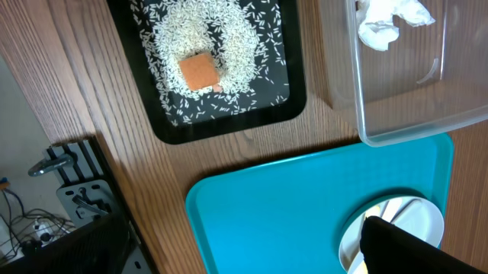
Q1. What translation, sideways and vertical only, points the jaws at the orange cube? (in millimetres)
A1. 54 millimetres to the left, then 20 millimetres up.

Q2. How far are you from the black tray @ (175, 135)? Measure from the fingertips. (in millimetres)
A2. About 249 millimetres.

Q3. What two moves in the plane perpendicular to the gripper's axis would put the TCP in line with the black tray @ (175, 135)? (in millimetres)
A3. 90 millimetres to the left, then 68 millimetres down.

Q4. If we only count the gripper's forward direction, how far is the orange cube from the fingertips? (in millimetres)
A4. About 217 millimetres.

